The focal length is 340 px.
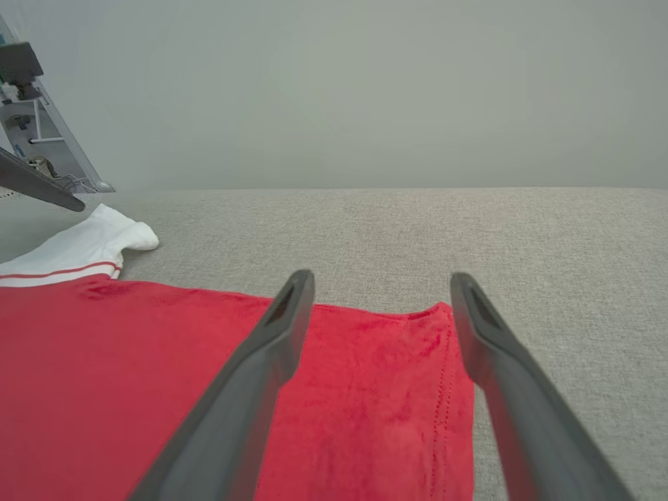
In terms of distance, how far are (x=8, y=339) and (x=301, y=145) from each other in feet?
1.521

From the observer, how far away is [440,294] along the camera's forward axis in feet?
0.766

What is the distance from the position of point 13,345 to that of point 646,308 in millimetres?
439

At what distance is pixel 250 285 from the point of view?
0.270 metres

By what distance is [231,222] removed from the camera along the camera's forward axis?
0.358m

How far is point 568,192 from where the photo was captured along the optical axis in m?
0.340

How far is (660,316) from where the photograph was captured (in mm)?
191

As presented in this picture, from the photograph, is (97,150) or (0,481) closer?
(0,481)

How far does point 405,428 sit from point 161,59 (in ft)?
2.211

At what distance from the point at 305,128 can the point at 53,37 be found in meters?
0.493

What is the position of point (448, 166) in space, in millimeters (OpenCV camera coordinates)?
(186, -137, 542)

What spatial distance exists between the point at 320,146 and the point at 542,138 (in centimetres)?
35.3

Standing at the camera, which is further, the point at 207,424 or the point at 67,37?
the point at 67,37

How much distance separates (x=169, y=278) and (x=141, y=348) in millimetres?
71

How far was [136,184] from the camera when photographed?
2.703 ft

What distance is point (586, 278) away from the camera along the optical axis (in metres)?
0.225

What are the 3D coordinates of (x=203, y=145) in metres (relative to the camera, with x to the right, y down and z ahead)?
(-0.251, -0.203, 0.681)

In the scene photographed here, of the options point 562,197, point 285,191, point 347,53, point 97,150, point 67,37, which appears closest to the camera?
point 562,197

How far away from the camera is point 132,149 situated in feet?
2.476

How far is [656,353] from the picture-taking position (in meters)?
0.173

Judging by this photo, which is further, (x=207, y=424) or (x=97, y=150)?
(x=97, y=150)

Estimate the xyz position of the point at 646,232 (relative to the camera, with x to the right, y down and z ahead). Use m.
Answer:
(0.263, -0.016, 0.258)

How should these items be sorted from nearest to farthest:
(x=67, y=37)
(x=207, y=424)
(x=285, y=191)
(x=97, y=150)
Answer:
(x=207, y=424) < (x=285, y=191) < (x=67, y=37) < (x=97, y=150)
